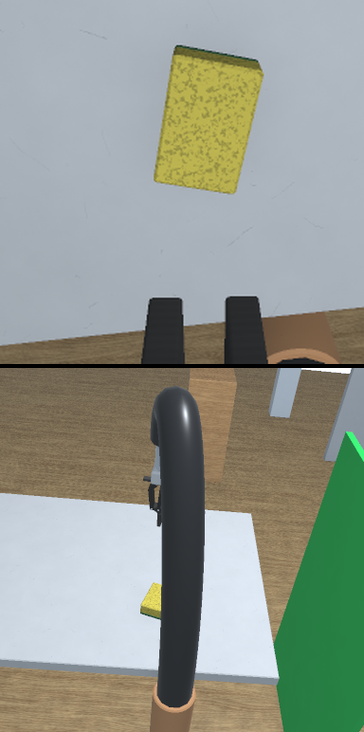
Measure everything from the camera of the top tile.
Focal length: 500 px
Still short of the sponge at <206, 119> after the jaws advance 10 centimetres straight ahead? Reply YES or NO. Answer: YES
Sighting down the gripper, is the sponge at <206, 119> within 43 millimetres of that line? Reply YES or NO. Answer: YES
